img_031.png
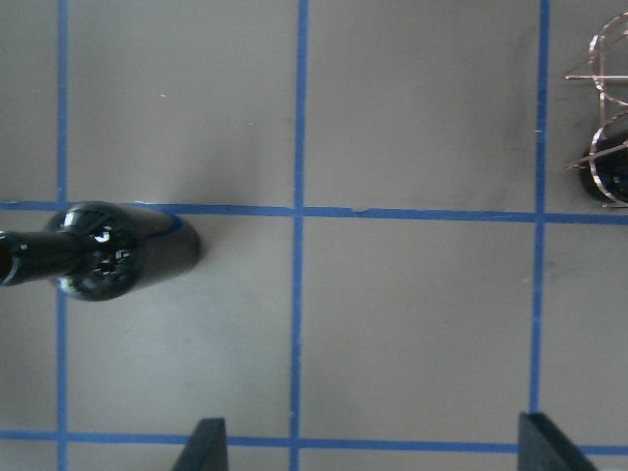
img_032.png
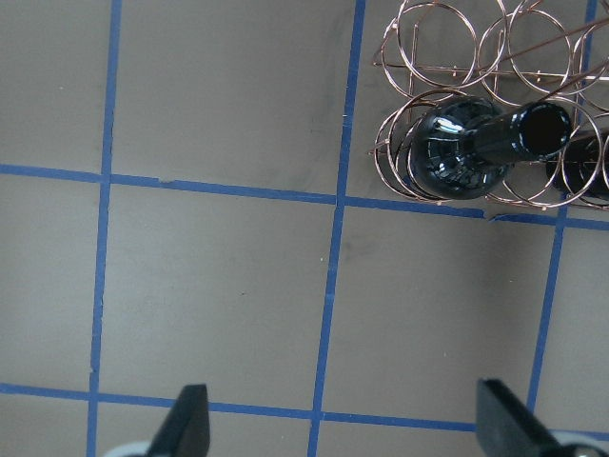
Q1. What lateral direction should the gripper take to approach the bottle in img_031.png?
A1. left

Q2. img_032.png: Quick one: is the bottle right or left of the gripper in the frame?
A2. right

